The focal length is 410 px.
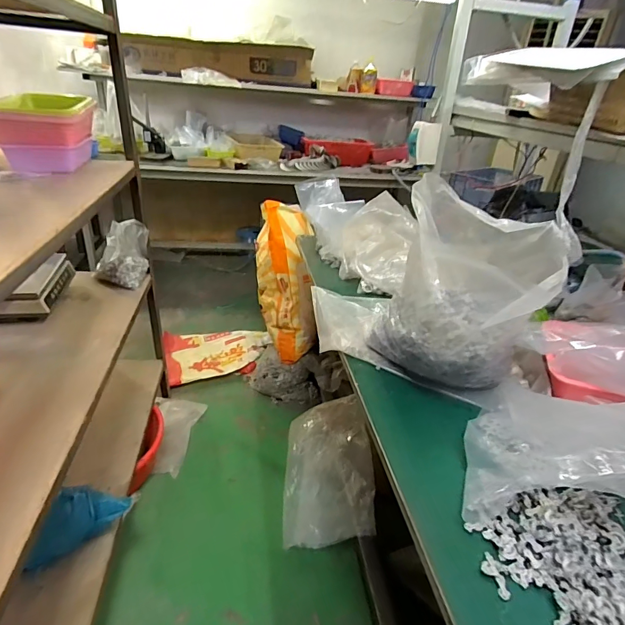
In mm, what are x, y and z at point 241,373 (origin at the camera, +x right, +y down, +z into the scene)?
(-330, 283, 1919)

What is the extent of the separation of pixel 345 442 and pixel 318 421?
15.8 cm

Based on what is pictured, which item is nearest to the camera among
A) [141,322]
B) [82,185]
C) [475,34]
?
[82,185]

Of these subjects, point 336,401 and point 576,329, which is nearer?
point 576,329

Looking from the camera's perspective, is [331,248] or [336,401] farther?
[336,401]

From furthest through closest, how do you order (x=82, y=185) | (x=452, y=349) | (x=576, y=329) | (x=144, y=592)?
(x=144, y=592)
(x=82, y=185)
(x=576, y=329)
(x=452, y=349)

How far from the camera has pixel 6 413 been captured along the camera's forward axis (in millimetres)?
838

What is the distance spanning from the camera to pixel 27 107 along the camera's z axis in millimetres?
1184

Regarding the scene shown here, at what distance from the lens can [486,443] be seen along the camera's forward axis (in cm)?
64.4

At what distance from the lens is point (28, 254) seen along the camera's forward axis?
2.133 ft

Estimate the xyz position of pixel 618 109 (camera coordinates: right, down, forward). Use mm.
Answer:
(575, -380, 775)

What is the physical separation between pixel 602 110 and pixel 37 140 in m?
1.29

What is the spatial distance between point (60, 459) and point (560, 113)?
128.4 cm

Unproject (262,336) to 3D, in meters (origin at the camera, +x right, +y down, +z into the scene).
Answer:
(-0.253, 0.122, 2.082)

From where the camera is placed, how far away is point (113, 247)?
1.39 metres

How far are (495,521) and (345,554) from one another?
676 mm

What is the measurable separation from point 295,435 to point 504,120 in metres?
1.24

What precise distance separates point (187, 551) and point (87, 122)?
49.95 inches

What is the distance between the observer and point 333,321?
94.7cm

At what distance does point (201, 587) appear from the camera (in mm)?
1115

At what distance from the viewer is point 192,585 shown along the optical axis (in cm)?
111.9

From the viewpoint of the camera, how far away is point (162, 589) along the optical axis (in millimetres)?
1111

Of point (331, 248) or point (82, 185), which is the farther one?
point (331, 248)
